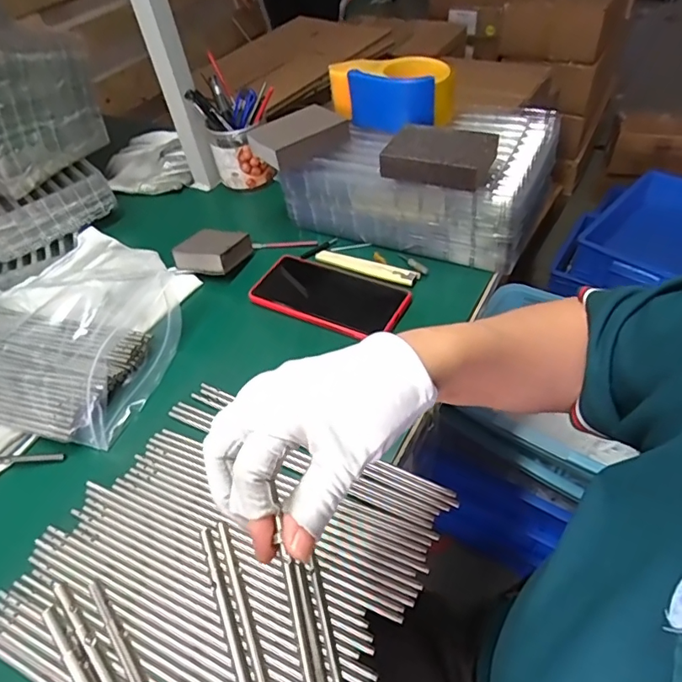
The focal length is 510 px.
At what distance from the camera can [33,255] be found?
63.7 centimetres

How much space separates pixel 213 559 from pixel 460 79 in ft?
4.131

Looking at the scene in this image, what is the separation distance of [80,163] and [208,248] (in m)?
0.256

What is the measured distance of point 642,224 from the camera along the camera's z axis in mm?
1344

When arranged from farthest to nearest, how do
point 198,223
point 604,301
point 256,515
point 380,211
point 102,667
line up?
point 198,223, point 380,211, point 604,301, point 256,515, point 102,667

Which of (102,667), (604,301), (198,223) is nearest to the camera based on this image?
(102,667)

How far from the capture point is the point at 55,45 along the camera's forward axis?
0.623 metres

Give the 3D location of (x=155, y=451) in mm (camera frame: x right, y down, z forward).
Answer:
(-161, 96, 446)

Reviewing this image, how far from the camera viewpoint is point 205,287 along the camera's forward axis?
609 mm

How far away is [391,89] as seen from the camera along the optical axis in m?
0.562

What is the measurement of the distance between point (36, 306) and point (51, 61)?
0.958 feet

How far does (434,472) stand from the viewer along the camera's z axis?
3.120 ft

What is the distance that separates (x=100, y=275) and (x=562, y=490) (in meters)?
0.703

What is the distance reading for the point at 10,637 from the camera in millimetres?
352

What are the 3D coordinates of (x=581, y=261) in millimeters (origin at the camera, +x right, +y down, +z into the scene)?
(593, -196, 1265)

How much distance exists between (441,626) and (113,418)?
1.168ft

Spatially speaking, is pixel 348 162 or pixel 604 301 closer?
pixel 604 301

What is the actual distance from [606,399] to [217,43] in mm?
1824

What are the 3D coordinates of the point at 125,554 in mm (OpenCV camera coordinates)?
(-163, 161, 387)

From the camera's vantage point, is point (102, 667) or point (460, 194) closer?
point (102, 667)

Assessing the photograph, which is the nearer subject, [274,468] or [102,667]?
[102,667]

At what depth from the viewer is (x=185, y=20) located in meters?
1.655

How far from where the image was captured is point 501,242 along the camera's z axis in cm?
52.4
